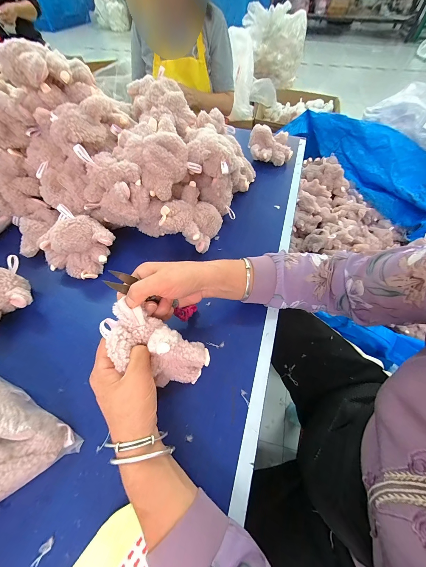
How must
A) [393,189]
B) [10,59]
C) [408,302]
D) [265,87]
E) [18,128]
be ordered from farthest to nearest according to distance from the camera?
[265,87], [393,189], [18,128], [10,59], [408,302]

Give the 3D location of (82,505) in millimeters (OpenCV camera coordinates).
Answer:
(-147, 252, 255)

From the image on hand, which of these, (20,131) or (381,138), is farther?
(381,138)

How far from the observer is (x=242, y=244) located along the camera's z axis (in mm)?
473

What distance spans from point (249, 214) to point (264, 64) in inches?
66.72

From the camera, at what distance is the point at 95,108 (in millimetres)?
354

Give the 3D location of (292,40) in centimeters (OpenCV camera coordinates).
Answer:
(50.2, -154.9, 142.7)

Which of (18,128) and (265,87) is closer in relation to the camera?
(18,128)

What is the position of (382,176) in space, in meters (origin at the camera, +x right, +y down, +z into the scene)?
(0.786, -0.496, 1.043)

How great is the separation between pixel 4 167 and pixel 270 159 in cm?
57.9

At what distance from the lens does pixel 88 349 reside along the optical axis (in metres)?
0.359

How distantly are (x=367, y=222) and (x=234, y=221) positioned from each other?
3.122ft

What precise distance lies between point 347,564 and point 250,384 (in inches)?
10.39

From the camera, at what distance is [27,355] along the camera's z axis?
0.346 metres

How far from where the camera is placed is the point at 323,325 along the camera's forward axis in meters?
0.457

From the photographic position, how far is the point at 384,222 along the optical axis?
3.496ft

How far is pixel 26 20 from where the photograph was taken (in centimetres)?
138.2

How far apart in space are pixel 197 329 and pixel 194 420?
12.8 centimetres

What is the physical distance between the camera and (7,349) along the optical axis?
34.9 centimetres

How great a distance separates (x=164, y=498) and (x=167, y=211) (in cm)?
39.3

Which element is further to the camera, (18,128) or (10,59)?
(18,128)

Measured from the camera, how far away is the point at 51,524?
0.812 ft

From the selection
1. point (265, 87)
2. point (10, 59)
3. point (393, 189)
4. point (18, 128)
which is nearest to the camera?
point (10, 59)
